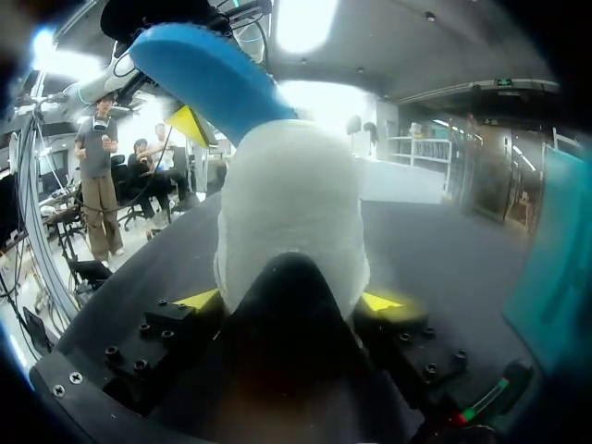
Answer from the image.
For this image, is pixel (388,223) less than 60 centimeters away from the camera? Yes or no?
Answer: yes
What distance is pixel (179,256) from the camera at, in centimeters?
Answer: 19.6 centimeters
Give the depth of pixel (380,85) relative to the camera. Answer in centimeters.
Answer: 382.4 centimeters
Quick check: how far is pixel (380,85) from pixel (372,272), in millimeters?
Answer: 5743 millimeters
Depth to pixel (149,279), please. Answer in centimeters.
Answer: 15.1 centimeters
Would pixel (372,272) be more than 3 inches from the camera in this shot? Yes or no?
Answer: yes
